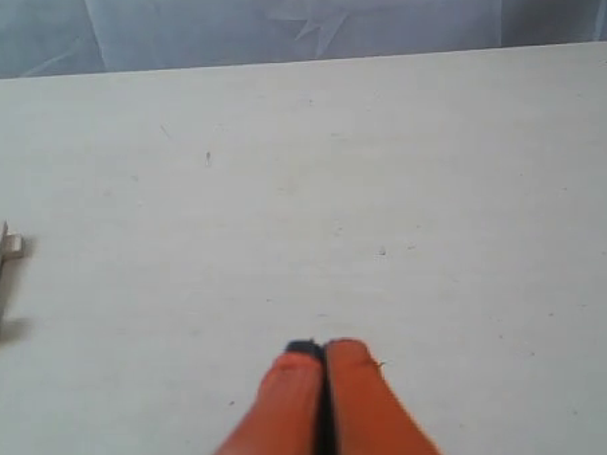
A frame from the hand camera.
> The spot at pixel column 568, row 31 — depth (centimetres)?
Close to 76.2cm.
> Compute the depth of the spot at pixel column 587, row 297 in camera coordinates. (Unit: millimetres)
369mm.
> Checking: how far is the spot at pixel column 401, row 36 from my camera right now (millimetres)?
772mm, roughly.
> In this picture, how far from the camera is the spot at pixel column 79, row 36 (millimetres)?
About 798mm.
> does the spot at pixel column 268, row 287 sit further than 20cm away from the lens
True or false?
true
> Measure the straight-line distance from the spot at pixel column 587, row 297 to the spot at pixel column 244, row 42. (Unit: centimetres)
Close to 54.4cm.
